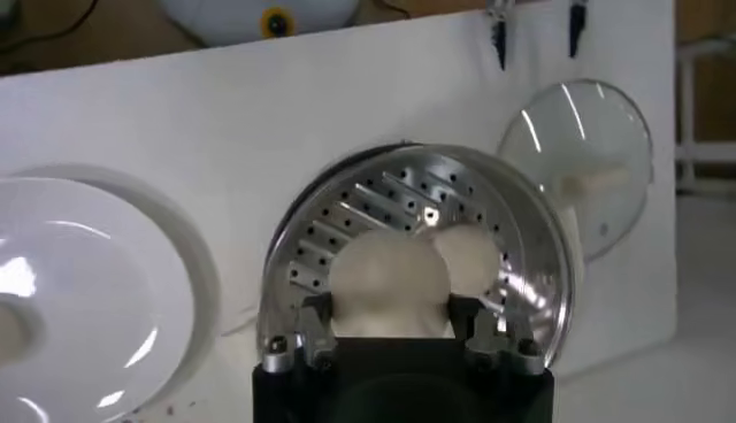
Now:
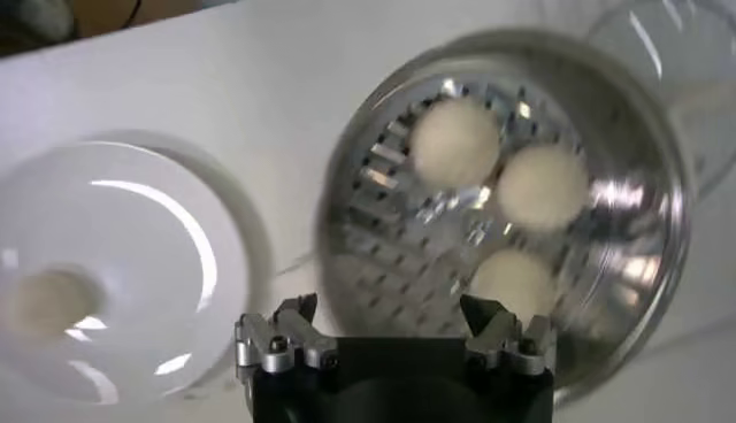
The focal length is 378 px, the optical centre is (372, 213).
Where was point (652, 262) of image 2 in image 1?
hidden
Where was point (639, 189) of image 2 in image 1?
[535, 281]
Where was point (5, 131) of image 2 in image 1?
out of view
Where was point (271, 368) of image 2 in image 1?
on the gripper
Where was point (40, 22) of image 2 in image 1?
out of view
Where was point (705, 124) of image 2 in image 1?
[607, 209]
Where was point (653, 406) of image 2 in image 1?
out of view
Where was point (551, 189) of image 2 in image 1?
[459, 280]
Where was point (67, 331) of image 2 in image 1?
out of view
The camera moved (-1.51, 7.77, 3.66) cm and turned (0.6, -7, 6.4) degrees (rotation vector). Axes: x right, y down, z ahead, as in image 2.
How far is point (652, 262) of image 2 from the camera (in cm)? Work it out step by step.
Match in image 1: hidden, so can't triangulate
Depth: about 32.7 cm
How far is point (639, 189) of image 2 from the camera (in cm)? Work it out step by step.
Match in image 1: (535, 281)
Lens distortion: small
Corrected for the turn = (535, 281) rotated by (-0.6, 7, -6.4) degrees = (601, 267)
Disparity in y = 267 - 189 = 78 px
Pixels from centre = 267 - 213 = 54 px
Depth = (focal length * move down - pixels from centre * move ahead) / disparity = (378 * 7.77 - 54 * 3.66) / 78 = (2937.06 - 197.64) / 78 = 2739.42 / 78 = 35.1 cm
